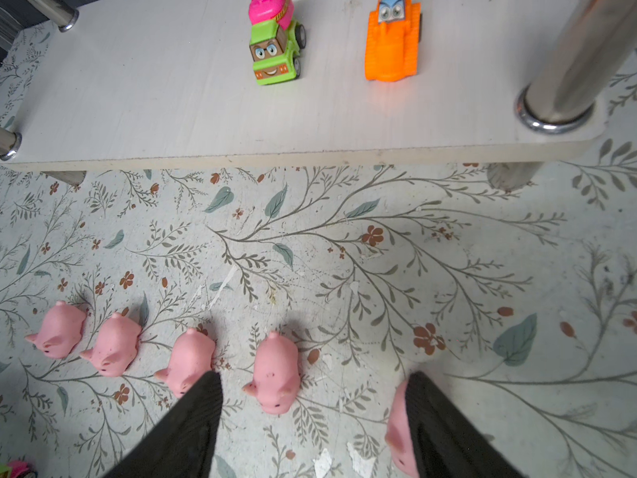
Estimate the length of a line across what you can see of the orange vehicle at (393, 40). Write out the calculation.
Actual span ≈ 2.8 cm
Opposite edges: (367, 38), (419, 42)
Span in pixels = sqrt((419 - 367)^2 + (42 - 38)^2) = 52 px
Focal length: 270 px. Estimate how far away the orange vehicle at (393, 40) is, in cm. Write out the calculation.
Distance = focal length * actual span / span in pixels = 270 * 2.8 / 52 = 14.5 cm
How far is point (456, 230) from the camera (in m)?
0.188
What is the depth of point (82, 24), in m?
0.307
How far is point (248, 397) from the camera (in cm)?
20.1
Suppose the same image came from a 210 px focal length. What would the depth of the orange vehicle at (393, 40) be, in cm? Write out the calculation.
Distance = focal length * actual span / span in pixels = 210 * 2.8 / 52 = 11.3 cm
